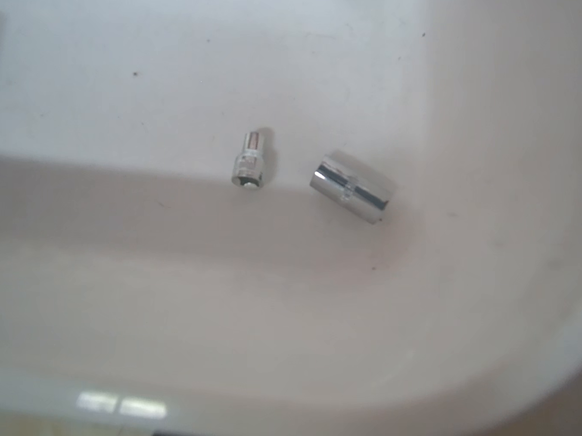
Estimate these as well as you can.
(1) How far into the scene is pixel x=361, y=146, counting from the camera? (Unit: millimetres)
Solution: About 108 mm
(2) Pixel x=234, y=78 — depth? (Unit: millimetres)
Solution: About 112 mm
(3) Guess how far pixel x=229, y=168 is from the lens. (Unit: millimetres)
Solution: About 108 mm
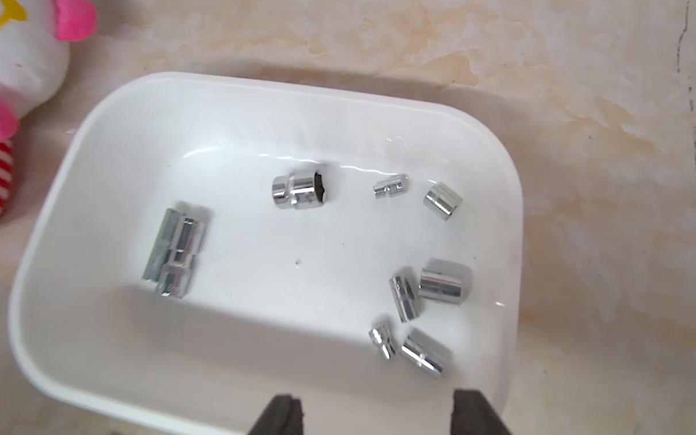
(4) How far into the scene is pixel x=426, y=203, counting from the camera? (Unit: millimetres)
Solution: About 250 mm
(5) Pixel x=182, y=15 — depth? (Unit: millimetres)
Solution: About 332 mm
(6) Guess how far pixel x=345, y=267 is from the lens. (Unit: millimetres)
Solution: About 252 mm
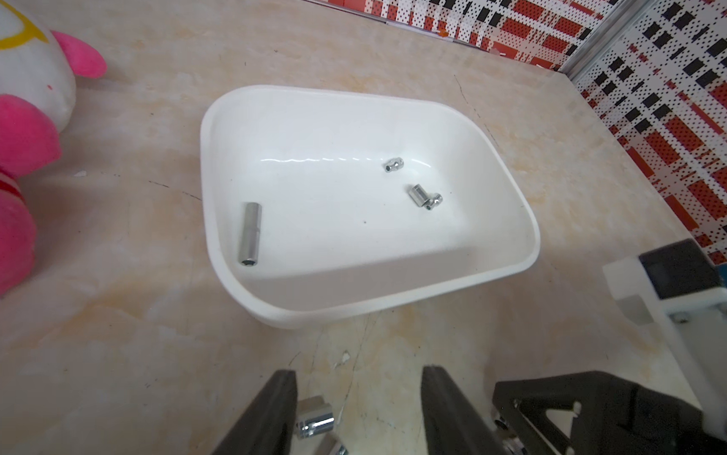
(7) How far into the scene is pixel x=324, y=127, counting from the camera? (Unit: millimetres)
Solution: About 246 mm
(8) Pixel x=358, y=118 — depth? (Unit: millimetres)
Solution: About 253 mm
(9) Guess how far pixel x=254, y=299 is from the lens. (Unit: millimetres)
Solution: About 132 mm
